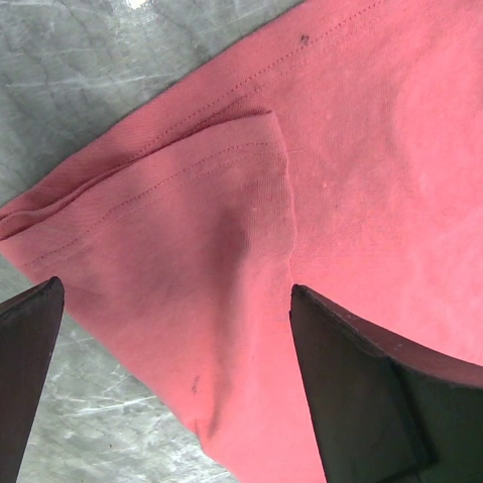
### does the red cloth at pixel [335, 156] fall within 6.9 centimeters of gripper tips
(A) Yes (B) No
B

